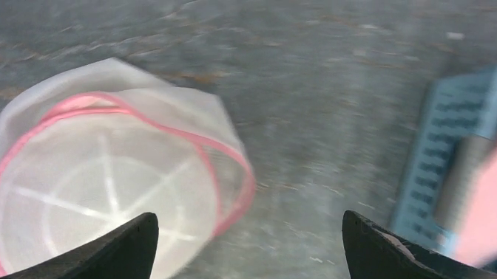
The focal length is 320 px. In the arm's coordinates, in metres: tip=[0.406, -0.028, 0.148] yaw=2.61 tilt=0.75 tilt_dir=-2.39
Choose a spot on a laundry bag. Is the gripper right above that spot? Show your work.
Laundry bag: at (104, 198)
Where the gripper would land: (214, 178)
Error right in the image ~ -0.078 m
Error up in the image ~ -0.005 m
Image right, in the arm's axes = (cos(yaw), sin(yaw)) = (cos(2.61), sin(2.61)) = (-0.862, 0.507)
Image up, in the arm's axes = (-sin(yaw), cos(yaw)) = (-0.507, -0.862)
Move = error right * image right + error up * image up = -0.078 * (-0.862, 0.507) + (-0.005) * (-0.507, -0.862) = (0.070, -0.035) m
New position = tip + move = (0.406, -0.028) + (0.070, -0.035) = (0.476, -0.063) m
Length of the move = sqrt(0.070**2 + (-0.035)**2) = 0.078 m
Lined up (within 0.02 m)? 0.078 >= 0.02, so no
